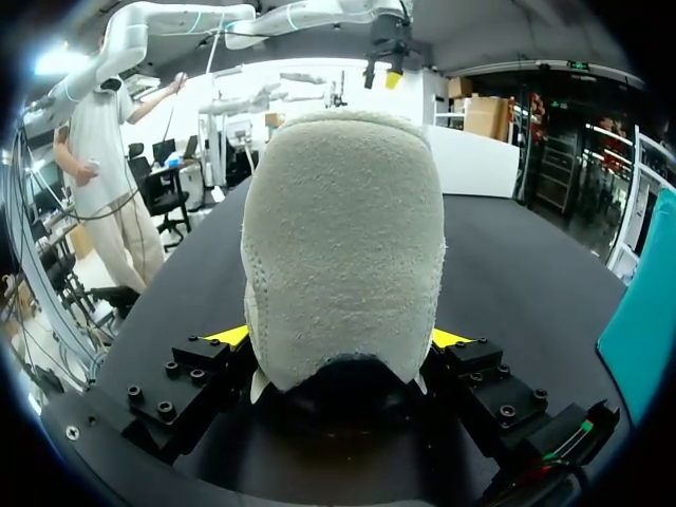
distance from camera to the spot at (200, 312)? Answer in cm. 14.6 centimetres or so.
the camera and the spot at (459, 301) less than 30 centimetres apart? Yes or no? Yes
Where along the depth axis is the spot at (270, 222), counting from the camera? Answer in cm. About 5.9 centimetres.
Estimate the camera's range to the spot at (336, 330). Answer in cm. I'd estimate 5.9 centimetres.
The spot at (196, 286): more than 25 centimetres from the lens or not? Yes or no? No
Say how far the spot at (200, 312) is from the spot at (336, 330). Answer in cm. Somewhere around 14.2 centimetres.
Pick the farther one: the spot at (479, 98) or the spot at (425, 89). the spot at (425, 89)
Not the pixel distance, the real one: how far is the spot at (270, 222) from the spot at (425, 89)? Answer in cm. I get 534.2 centimetres.
